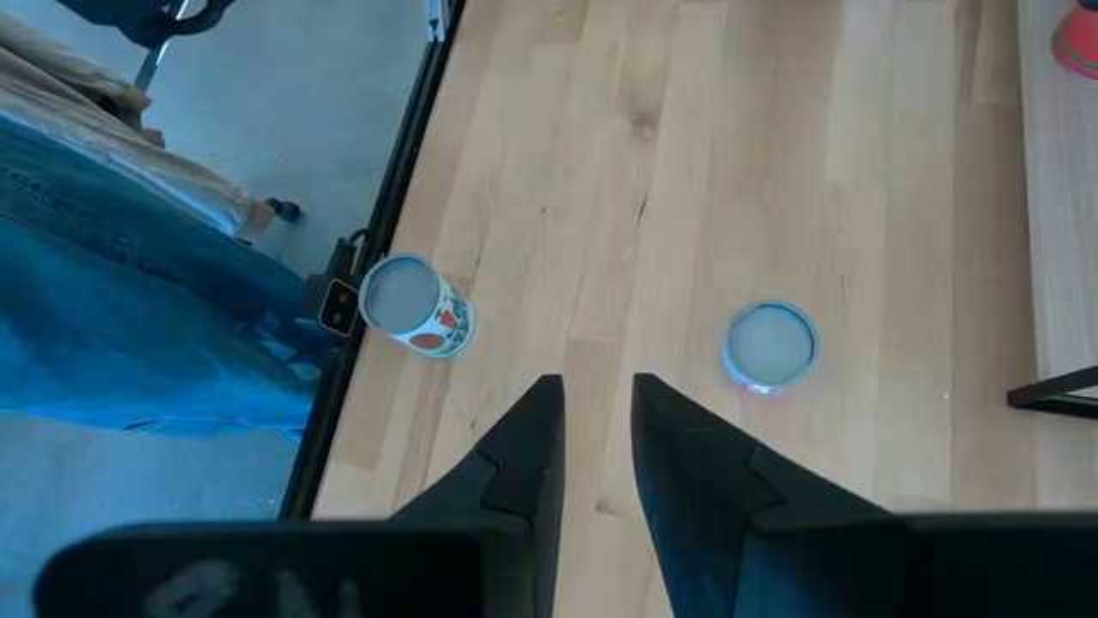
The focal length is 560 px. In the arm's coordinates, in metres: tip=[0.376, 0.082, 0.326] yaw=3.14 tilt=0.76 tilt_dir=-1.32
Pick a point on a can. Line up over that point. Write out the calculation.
Can: pixel (414, 306)
Where the gripper would land: (667, 487)
Gap right in the picture ~ -0.177 m
Gap up in the picture ~ 0.131 m
Picture right, in the arm's axes = (cos(yaw), sin(yaw)) = (cos(3.14), sin(3.14)) = (-1.000, 0.002)
Picture up, in the arm's axes = (-sin(yaw), cos(yaw)) = (-0.002, -1.000)
Move = gap right * picture right + gap up * picture up = -0.177 * (-1.000, 0.002) + 0.131 * (-0.002, -1.000) = (0.177, -0.131) m
New position = tip + move = (0.376, 0.082) + (0.177, -0.131) = (0.553, -0.049) m
Length of the move = sqrt(0.177**2 + (-0.131)**2) = 0.220 m
Lined up already (within 0.02 m)? 0.220 >= 0.02, so no
